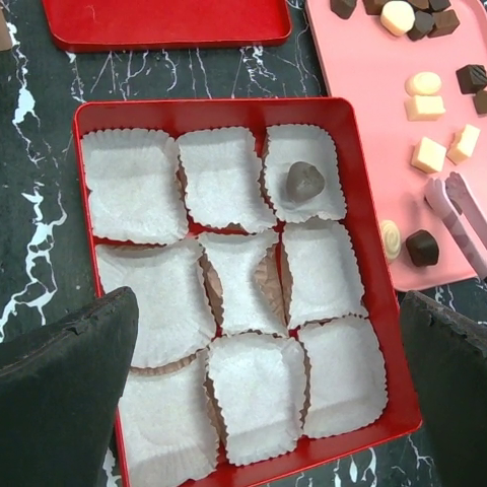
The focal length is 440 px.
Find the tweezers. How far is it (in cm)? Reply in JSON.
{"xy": [450, 200], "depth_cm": 39.2}
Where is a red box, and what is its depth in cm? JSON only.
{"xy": [172, 116], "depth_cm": 30.8}
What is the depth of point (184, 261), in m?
0.32
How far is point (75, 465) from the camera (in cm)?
10.3
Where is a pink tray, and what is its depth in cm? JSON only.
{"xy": [369, 60], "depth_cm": 42.3}
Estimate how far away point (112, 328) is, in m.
0.13
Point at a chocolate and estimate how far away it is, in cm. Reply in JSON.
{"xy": [420, 244], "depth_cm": 37.4}
